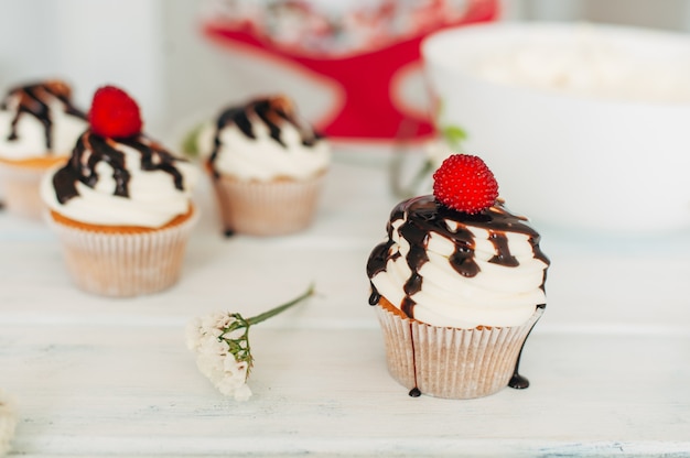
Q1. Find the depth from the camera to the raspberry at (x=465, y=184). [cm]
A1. Its depth is about 47.8cm.

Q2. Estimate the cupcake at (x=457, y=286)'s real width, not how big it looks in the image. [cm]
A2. About 6.6cm, judging by the image.

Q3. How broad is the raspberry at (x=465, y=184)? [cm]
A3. Best guess: 2.5cm.

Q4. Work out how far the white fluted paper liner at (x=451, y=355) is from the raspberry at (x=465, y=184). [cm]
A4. I get 6.7cm.

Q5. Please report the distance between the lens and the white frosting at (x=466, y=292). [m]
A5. Estimated at 0.475m.

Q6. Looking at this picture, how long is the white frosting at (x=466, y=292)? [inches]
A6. It's about 2.5in long.

